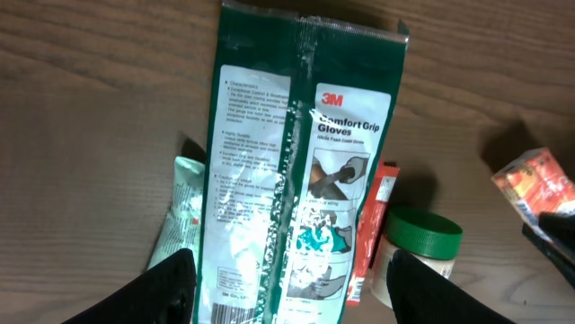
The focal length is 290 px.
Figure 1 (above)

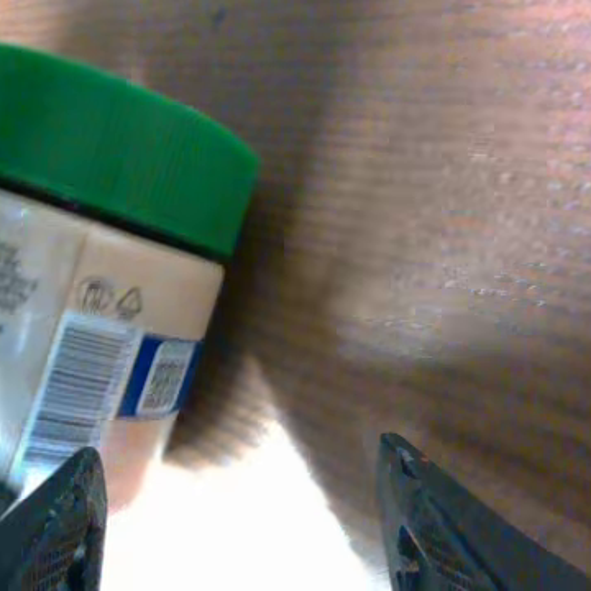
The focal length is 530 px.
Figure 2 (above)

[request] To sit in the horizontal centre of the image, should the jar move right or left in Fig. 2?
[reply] right
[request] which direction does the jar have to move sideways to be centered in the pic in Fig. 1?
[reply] left
